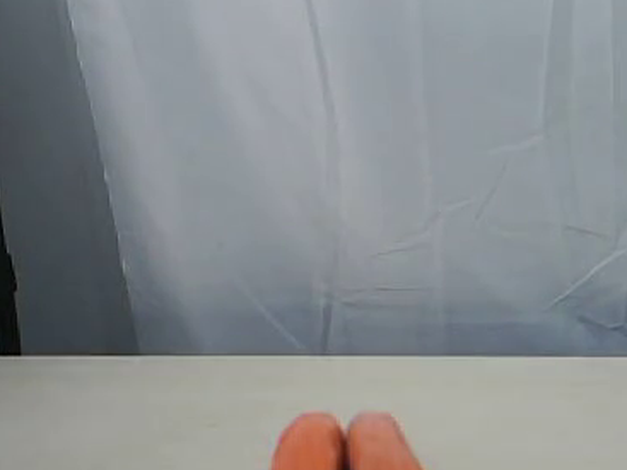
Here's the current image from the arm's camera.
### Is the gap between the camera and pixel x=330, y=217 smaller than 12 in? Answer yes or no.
No.

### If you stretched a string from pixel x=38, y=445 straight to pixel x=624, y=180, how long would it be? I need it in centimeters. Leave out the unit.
50

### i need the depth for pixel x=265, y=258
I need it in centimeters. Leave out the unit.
77

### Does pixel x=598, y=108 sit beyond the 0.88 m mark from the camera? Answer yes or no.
No.

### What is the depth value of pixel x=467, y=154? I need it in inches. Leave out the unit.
28

